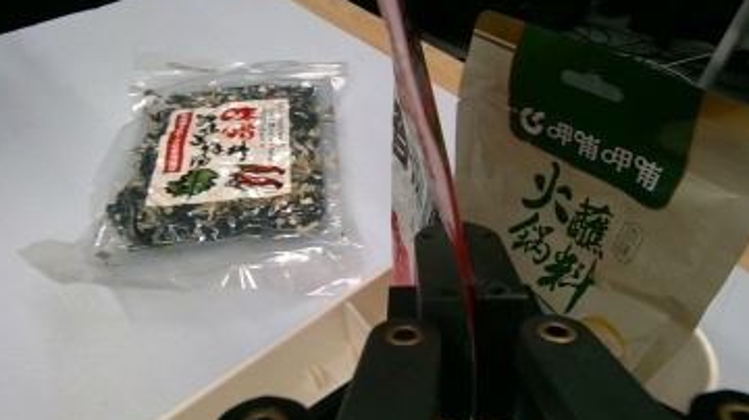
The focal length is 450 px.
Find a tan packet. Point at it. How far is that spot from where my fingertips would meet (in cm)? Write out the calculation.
Where the fingertips would meet: at (451, 255), depth ≈ 11.2 cm
Tan packet: at (608, 177), depth ≈ 16.7 cm
Ahead = object depth − fingertip depth = 16.7 − 11.2 = 5.5 cm
Right of the fingertips ≈ 6.3 cm
Down from the fingertips ≈ -2.5 cm
Total distance = √(ahead² + right² + down²) = √(5.5² + 6.3² + (-2.5)²) = 8.7 cm
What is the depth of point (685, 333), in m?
0.163
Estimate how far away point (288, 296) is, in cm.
28.9
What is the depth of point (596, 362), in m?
0.063
